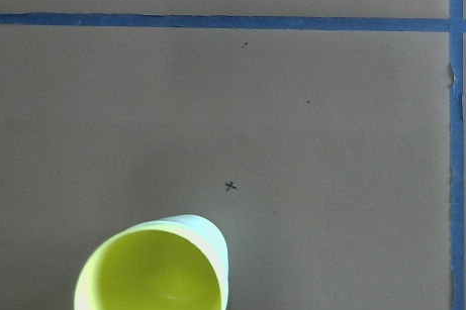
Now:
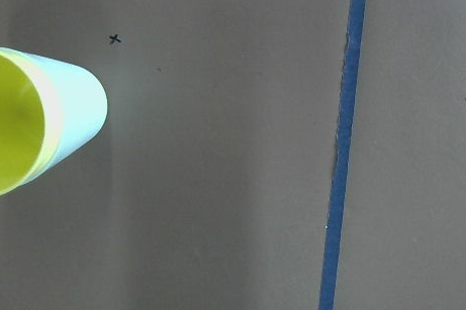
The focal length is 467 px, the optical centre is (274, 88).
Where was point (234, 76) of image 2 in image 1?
[347, 214]
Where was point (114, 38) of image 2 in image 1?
[230, 185]
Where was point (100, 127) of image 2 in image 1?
hidden
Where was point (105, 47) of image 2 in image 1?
[221, 195]
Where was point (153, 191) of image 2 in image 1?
out of view
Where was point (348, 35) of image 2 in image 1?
[451, 169]
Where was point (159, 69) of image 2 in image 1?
[274, 212]
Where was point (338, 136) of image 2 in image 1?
[452, 267]
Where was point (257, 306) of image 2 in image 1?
out of view
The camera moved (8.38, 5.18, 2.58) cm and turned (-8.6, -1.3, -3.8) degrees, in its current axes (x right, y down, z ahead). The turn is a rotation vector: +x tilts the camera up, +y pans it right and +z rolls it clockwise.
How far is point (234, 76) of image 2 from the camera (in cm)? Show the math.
In image 1: (347, 214)
Lens distortion: small
Corrected for the turn = (347, 214) rotated by (8.6, 1.3, 3.8) degrees = (350, 146)
Shift in x = 350 - 234 = 116 px
Pixels from centre = 350 - 274 = 76 px
Depth = (focal length * move right - pixels from centre * move ahead) / shift = (467 * 8.38 - 76 * 2.58) / 116 = (3913.46 - 196.08) / 116 = 3717.38 / 116 = 32.0 cm
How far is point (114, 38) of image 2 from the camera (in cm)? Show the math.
In image 1: (230, 185)
Lens distortion: small
Corrected for the turn = (230, 185) rotated by (8.6, 1.3, 3.8) degrees = (238, 111)
Shift in x = 238 - 114 = 124 px
Pixels from centre = 238 - 274 = -36 px
Depth = (focal length * move right - pixels from centre * move ahead) / shift = (467 * 8.38 - (-36) * 2.58) / 124 = (3913.46 - (-92.88)) / 124 = 4006.34 / 124 = 32.3 cm
